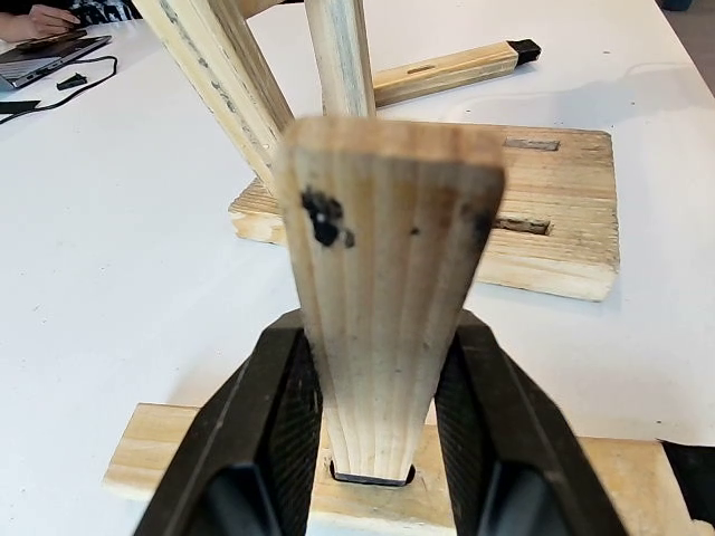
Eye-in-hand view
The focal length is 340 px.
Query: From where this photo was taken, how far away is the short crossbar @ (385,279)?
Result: That's 5.5 cm.
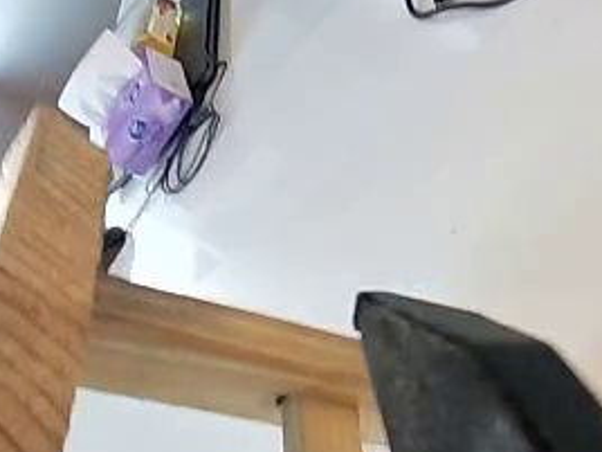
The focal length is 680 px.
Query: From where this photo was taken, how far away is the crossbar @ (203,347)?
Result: That's 16.3 cm.
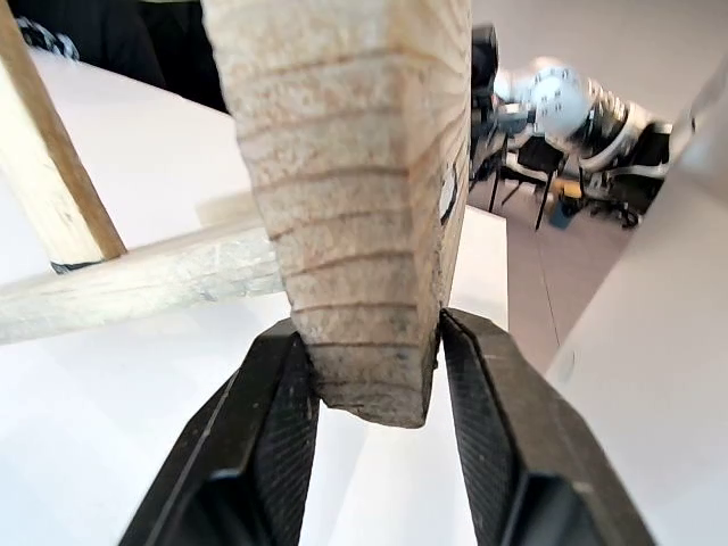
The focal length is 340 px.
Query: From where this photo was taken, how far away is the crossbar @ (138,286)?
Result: That's 12.0 cm.
